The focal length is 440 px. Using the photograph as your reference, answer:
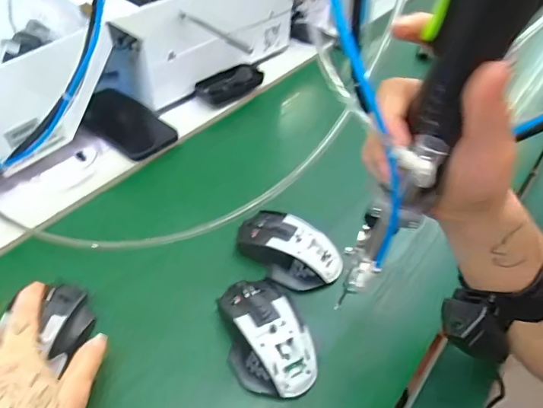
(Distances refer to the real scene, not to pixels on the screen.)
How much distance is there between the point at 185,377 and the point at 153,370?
0.030 m

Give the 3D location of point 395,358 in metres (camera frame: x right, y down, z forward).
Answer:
(0.121, 0.152, 0.433)

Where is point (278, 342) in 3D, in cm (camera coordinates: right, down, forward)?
(0.6, 12.1, 38.7)

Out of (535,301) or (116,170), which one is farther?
(116,170)

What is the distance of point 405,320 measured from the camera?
0.445 m

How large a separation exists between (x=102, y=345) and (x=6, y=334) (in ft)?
0.237

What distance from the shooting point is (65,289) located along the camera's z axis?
416mm

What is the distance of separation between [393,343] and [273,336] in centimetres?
13.1

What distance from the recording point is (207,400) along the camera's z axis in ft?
1.316

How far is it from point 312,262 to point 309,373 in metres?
0.110

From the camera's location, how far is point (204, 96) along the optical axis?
2.121 feet

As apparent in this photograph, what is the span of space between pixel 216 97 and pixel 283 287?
0.319 metres

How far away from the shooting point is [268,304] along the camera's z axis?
409 millimetres

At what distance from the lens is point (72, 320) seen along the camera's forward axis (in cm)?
40.1

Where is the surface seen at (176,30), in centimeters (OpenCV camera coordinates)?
(-12.4, -22.5, 57.3)

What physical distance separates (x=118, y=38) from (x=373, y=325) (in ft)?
1.502

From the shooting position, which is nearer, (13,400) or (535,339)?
(13,400)

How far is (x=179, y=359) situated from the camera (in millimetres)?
420

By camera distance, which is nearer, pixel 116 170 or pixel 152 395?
pixel 152 395

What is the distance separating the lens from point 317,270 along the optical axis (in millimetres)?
456

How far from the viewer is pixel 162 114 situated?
2.034 feet

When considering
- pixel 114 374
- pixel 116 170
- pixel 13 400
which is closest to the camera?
pixel 13 400

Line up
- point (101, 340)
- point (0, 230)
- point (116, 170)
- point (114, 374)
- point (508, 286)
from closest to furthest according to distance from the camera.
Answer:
1. point (508, 286)
2. point (101, 340)
3. point (114, 374)
4. point (0, 230)
5. point (116, 170)
